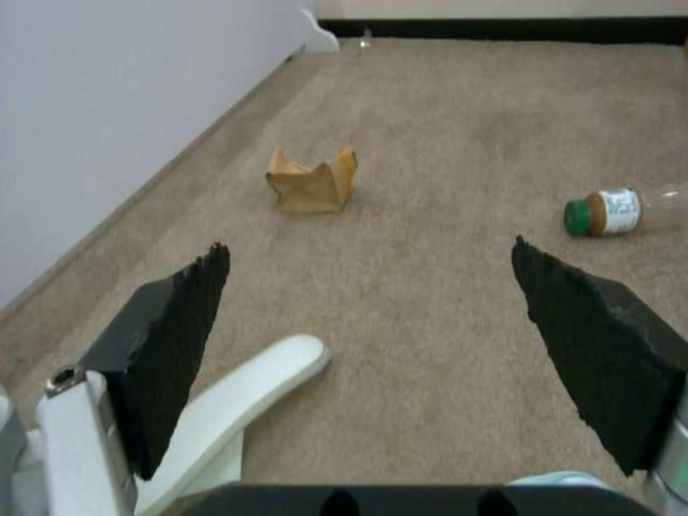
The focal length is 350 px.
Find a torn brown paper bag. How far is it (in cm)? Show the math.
Pixel: (313, 183)
Edges: (267, 182), (353, 180)
Size in pixels = √((353 − 267)² + (182 − 180)²) = 86 px
Real size ≈ 16.0 cm
Depth = focal length × real size / size in pixels = 350 × 16.0 / 86 = 65.1 cm
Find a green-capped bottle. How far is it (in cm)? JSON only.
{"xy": [606, 213], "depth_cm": 51.6}
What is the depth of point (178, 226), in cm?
71.3
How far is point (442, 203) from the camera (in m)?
0.649
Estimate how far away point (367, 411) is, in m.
0.426
